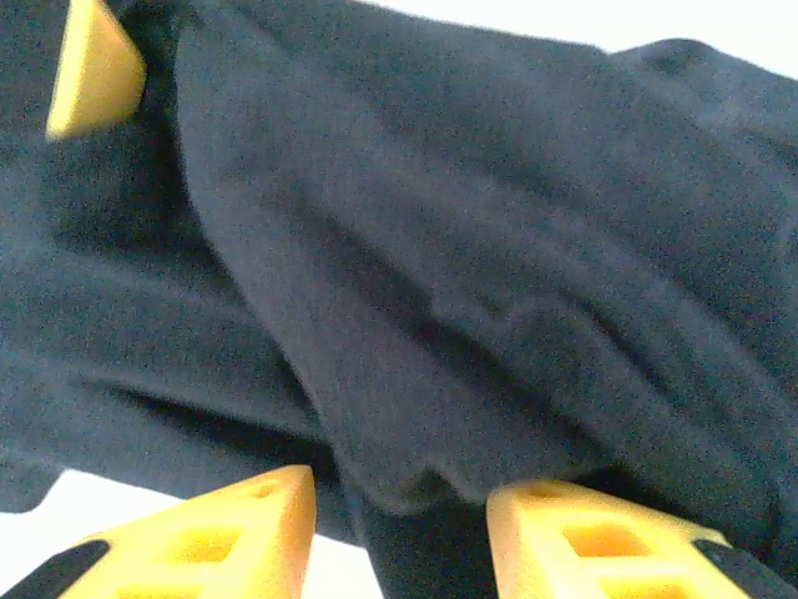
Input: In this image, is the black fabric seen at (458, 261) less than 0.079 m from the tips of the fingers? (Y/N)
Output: Y
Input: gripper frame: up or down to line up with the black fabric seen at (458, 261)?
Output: up
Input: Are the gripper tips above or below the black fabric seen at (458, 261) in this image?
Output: below
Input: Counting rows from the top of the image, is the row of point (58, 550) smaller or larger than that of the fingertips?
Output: larger
